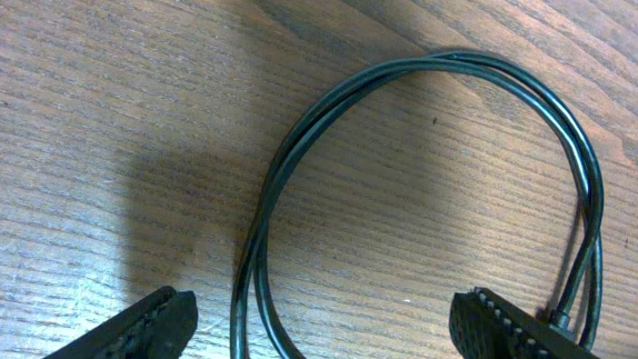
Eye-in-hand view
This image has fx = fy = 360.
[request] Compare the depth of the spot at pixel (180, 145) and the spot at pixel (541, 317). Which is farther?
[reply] spot at pixel (541, 317)
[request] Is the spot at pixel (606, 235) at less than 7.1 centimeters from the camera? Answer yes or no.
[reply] no
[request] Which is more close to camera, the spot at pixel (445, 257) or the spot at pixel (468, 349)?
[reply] spot at pixel (468, 349)
